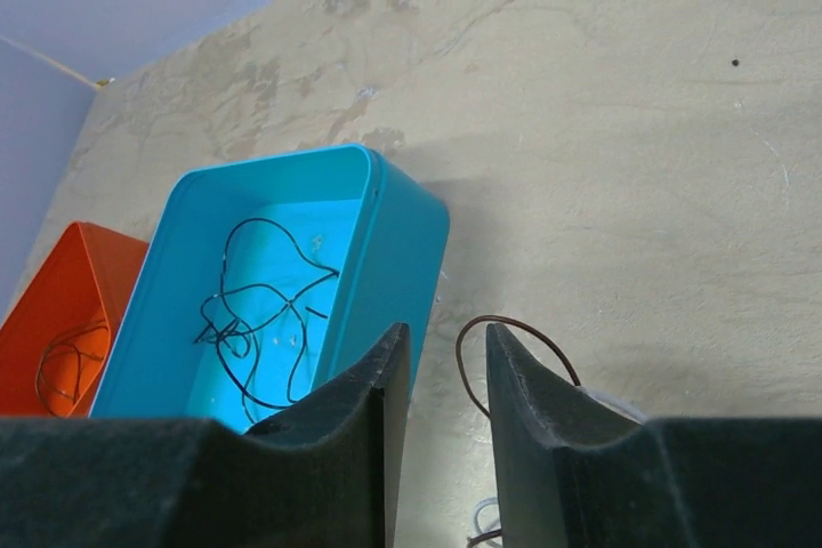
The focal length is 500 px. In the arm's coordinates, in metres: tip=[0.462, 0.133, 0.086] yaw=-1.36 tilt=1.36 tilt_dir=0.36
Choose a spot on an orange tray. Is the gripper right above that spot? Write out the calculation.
Orange tray: at (71, 305)
Spot straight below the gripper: (545, 378)
Error right in the picture ≈ -0.431 m
Error up in the picture ≈ 0.112 m
Picture right, in the arm's axes = (cos(yaw), sin(yaw)) = (cos(-1.36), sin(-1.36)) = (0.209, -0.978)
Picture up, in the arm's axes = (-sin(yaw), cos(yaw)) = (0.978, 0.209)
Move = error right × picture right + error up × picture up = -0.431 × (0.209, -0.978) + 0.112 × (0.978, 0.209) = (0.019, 0.445) m
Goal = tip + move = (0.462, 0.133) + (0.019, 0.445) = (0.481, 0.578) m
Length of the move = √(0.019² + 0.445²) = 0.445 m
Lined up (within 0.02 m)? 0.445 ≥ 0.02, so no
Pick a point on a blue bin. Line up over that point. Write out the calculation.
Blue bin: at (367, 223)
Spot straight below the gripper: (545, 378)
Error right in the picture ≈ -0.052 m
Error up in the picture ≈ 0.062 m
Picture right, in the arm's axes = (cos(yaw), sin(yaw)) = (cos(-1.36), sin(-1.36)) = (0.209, -0.978)
Picture up, in the arm's axes = (-sin(yaw), cos(yaw)) = (0.978, 0.209)
Move = error right × picture right + error up × picture up = -0.052 × (0.209, -0.978) + 0.062 × (0.978, 0.209) = (0.050, 0.064) m
Goal = tip + move = (0.462, 0.133) + (0.050, 0.064) = (0.512, 0.197) m
Length of the move = √(0.050² + 0.064²) = 0.081 m
Lined up to begin with (within 0.02 m)? 0.081 ≥ 0.02, so no
